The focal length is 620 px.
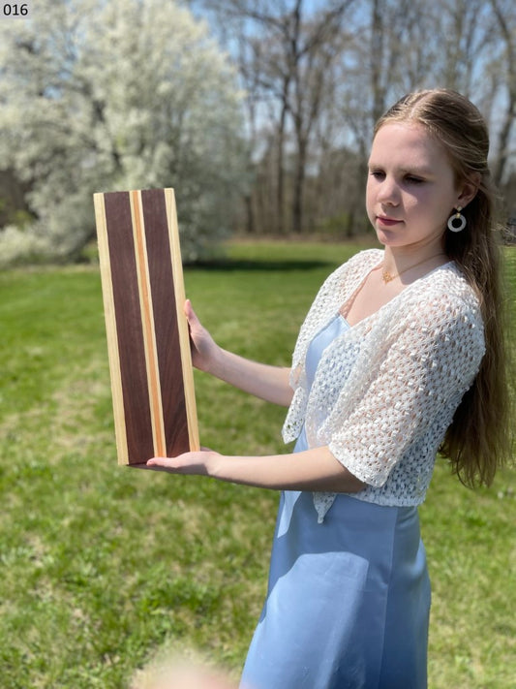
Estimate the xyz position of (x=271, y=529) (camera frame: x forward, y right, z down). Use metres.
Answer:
(4.03, 0.09, 1.21)

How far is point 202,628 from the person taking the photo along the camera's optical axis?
308 cm

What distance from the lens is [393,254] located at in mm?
1515

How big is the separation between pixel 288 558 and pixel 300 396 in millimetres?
424

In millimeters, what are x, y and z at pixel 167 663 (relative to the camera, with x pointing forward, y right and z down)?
(2863, -418, 1478)

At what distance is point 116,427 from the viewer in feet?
5.03

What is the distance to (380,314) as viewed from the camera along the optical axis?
1.39 metres

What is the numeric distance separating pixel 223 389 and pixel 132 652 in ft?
12.9

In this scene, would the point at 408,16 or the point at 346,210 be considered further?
the point at 346,210

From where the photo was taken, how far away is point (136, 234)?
152 centimetres

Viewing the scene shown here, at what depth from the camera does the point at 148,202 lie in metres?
1.52

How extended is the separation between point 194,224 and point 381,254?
16.9 m

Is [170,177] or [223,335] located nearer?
[223,335]

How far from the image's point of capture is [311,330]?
1.65 m

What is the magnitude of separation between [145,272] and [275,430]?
4.31 m

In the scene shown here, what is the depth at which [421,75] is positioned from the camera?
20453mm

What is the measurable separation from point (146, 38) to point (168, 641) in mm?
17591

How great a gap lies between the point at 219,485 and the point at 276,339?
4.22 m

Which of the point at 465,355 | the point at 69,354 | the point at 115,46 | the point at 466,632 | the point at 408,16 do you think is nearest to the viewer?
the point at 465,355

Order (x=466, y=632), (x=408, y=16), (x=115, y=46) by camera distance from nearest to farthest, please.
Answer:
(x=466, y=632), (x=115, y=46), (x=408, y=16)

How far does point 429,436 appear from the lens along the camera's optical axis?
4.80 ft

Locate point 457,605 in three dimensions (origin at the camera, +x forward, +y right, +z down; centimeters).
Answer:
(334, 108, 141)

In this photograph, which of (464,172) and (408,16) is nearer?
(464,172)
